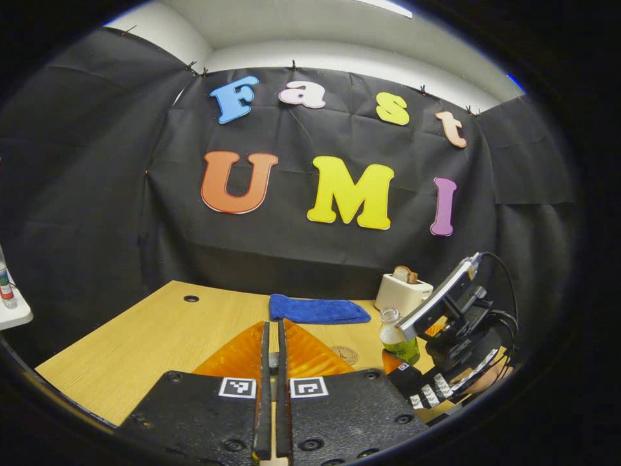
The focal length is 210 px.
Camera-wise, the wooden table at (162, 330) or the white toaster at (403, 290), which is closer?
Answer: wooden table
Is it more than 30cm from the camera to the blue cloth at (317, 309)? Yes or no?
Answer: yes
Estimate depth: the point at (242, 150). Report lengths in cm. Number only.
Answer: 78.2
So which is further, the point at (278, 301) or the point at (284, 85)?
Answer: point at (284, 85)
